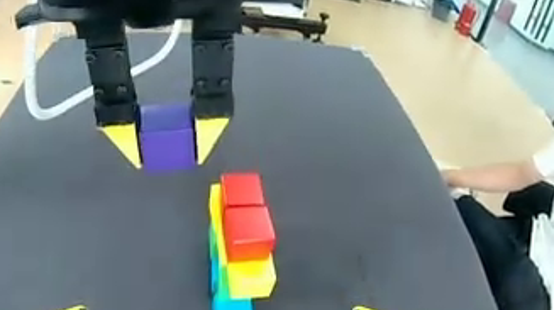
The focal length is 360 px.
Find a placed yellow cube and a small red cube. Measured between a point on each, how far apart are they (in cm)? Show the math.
Placed yellow cube: pixel (249, 280), depth ~ 25.4 cm
Small red cube: pixel (246, 226), depth ~ 24.4 cm
Offset in the image plane ~ 4.1 cm
Depth offset = 25.4 - 24.4 = 1.0 cm
Straight-line distance = sqrt(offset in the image plane**2 + depth offset**2) = sqrt(4.1**2 + 1.0**2) = 4.2 cm
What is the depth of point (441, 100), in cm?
208.3
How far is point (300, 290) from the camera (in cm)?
34.0
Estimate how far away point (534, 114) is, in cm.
227.2
